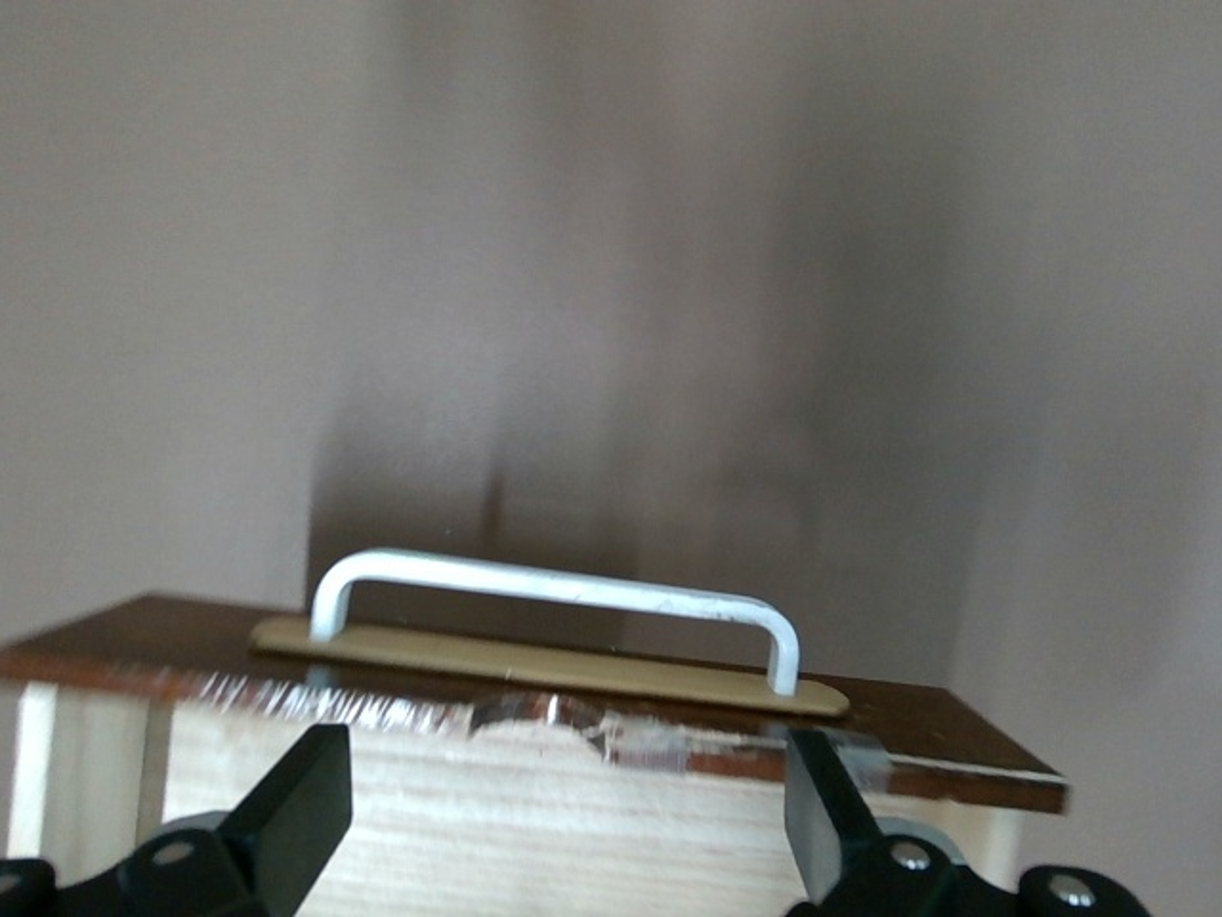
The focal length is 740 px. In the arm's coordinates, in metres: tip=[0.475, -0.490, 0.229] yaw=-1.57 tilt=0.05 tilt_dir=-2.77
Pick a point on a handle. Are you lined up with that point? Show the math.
Handle: at (554, 593)
Going straight down, the gripper lands at: (583, 600)
Gap right in the image ~ -0.010 m
Gap up in the image ~ 0.003 m
Image right, in the arm's axes = (cos(yaw), sin(yaw)) = (cos(-1.57), sin(-1.57)) = (0.001, -1.000)
Image up, in the arm's axes = (-sin(yaw), cos(yaw)) = (1.000, 0.001)
Move = gap right * image right + gap up * image up = -0.010 * (0.001, -1.000) + 0.003 * (1.000, 0.001) = (0.003, 0.010) m
New position = tip + move = (0.475, -0.490) + (0.003, 0.010) = (0.478, -0.480) m
Distance to move = sqrt(0.003**2 + 0.010**2) = 0.010 m
Lined up (within 0.02 m)? 0.010 < 0.02, so yes
